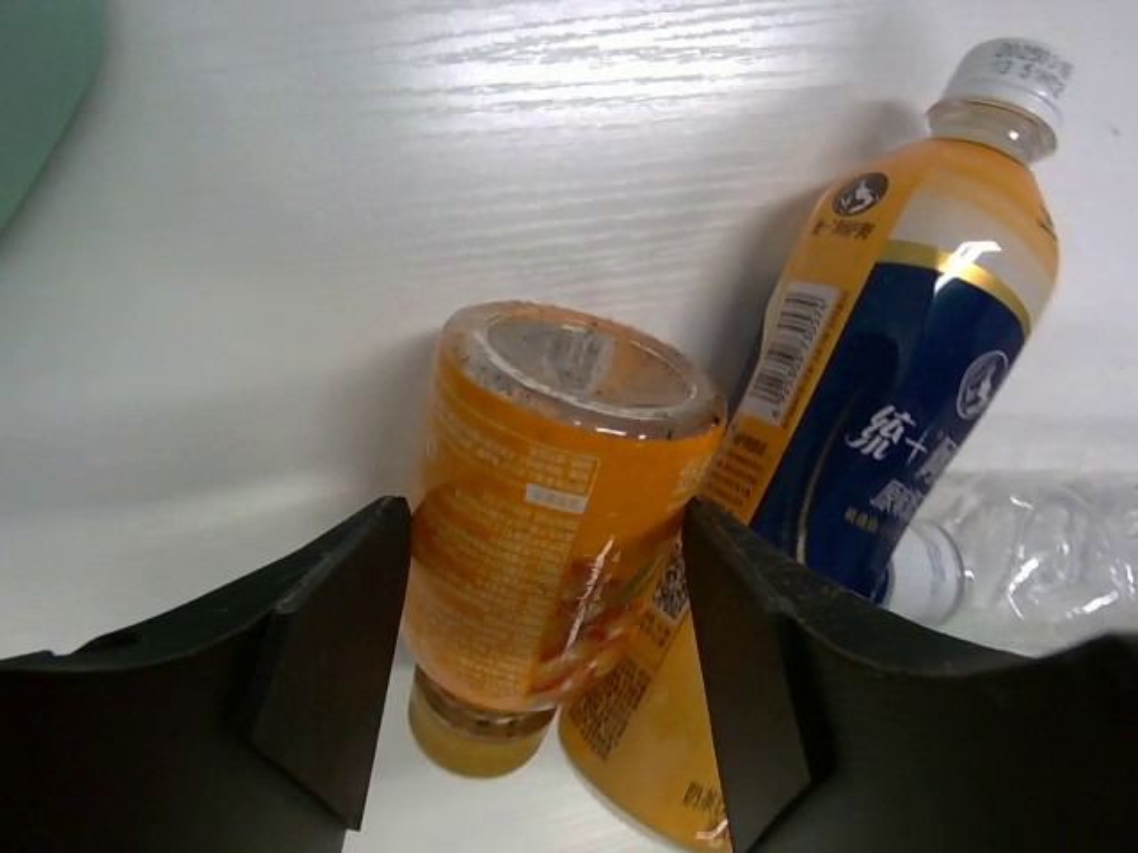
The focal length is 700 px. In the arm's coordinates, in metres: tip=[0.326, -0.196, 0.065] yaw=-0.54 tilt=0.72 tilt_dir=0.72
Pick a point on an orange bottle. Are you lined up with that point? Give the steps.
Orange bottle: pixel (536, 446)
Where the gripper would land if lowered vertically: (546, 512)
Gap right in the picture ≈ -0.007 m
Gap up in the picture ≈ 0.019 m
Picture right, in the arm's axes = (cos(yaw), sin(yaw)) = (cos(-0.54), sin(-0.54)) = (0.858, -0.514)
Picture up, in the arm's axes = (-sin(yaw), cos(yaw)) = (0.514, 0.858)
Move = gap right × picture right + gap up × picture up = -0.007 × (0.858, -0.514) + 0.019 × (0.514, 0.858) = (0.004, 0.020) m
New position = tip + move = (0.326, -0.196) + (0.004, 0.020) = (0.330, -0.176) m
Length of the move = √(0.004² + 0.020²) = 0.02040 m
Lined up (within 0.02 m)? 0.02040 ≥ 0.02, so no
